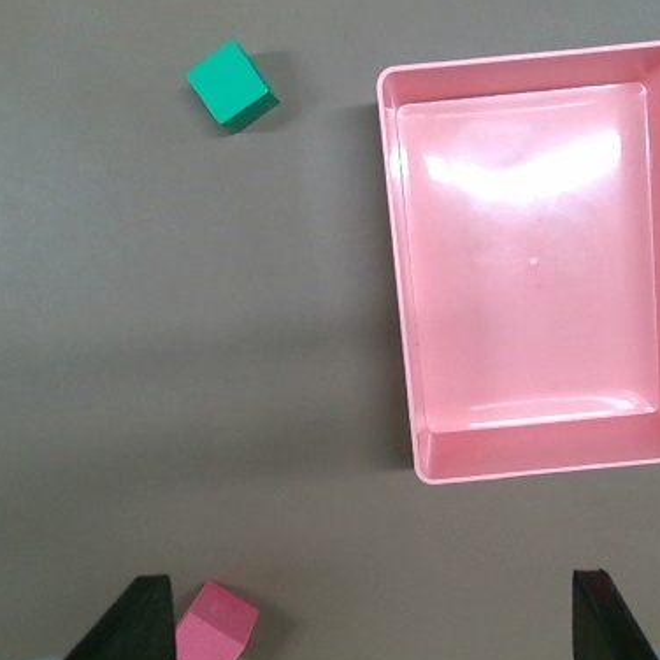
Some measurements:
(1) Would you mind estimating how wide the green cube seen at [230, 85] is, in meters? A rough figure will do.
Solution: 0.05 m
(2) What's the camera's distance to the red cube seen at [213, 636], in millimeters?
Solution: 609 mm
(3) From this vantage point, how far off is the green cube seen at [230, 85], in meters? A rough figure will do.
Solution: 0.54 m
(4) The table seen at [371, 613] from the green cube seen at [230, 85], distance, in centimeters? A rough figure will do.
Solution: 50 cm
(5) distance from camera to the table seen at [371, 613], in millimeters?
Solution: 667 mm
